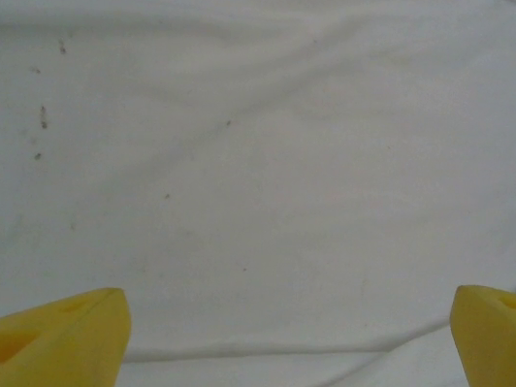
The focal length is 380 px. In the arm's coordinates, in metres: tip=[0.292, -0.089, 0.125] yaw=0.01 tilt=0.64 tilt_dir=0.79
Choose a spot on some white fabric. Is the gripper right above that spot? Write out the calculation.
White fabric: at (306, 135)
Spot straight below the gripper: (187, 232)
Error right in the image ≈ 0.064 m
Error up in the image ≈ 0.047 m
Image right, in the arm's axes = (cos(yaw), sin(yaw)) = (cos(0.01), sin(0.01)) = (1.000, 0.010)
Image up, in the arm's axes = (-sin(yaw), cos(yaw)) = (-0.010, 1.000)
Move = error right · image right + error up · image up = 0.064 · (1.000, 0.010) + 0.047 · (-0.010, 1.000) = (0.064, 0.048) m
New position = tip + move = (0.292, -0.089) + (0.064, 0.048) = (0.356, -0.041) m
Length of the move = √(0.064² + 0.048²) = 0.080 m
Lined up (within 0.02 m)? 0.080 ≥ 0.02, so no
